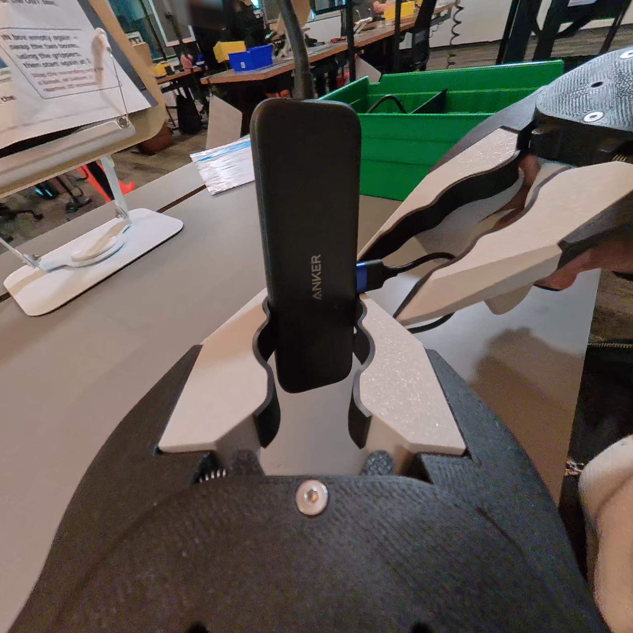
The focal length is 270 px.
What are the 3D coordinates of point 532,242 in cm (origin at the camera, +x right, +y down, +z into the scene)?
(8.2, -2.8, 10.0)

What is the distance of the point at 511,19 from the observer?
2.08 m

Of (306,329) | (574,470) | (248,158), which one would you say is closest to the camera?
(306,329)

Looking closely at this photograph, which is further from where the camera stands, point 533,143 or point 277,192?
point 533,143

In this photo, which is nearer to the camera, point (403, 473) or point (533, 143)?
point (403, 473)

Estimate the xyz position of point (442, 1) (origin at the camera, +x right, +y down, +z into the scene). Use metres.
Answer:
(2.096, -5.241, 4.414)

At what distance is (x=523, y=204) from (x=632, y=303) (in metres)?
1.40

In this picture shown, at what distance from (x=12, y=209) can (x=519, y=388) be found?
456.3 centimetres

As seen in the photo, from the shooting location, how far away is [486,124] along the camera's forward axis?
146mm

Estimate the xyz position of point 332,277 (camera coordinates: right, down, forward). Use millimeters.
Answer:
(7, -17, 113)

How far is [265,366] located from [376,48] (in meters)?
4.27

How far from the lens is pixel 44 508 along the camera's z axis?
0.579ft

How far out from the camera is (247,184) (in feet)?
1.62

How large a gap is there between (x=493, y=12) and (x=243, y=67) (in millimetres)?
5212

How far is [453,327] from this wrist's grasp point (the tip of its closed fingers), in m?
0.14

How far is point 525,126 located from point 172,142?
4881 mm

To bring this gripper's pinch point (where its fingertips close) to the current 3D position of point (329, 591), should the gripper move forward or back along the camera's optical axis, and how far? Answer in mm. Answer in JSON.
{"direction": "back", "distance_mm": 113}

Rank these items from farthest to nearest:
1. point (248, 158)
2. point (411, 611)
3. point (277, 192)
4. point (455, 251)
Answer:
1. point (248, 158)
2. point (455, 251)
3. point (277, 192)
4. point (411, 611)

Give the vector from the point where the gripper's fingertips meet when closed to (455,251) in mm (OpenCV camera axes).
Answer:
(91, -28, 21)

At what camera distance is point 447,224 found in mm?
156

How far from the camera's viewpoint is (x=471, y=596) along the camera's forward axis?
3.9cm

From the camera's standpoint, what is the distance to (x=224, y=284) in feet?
1.01

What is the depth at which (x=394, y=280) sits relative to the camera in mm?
269

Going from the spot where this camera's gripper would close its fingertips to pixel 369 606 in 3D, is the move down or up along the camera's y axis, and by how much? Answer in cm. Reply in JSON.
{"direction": "down", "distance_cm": 5.7}

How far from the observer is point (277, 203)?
9.6 centimetres

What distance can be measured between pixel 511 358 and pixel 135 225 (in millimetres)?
537

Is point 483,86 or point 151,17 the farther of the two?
point 151,17
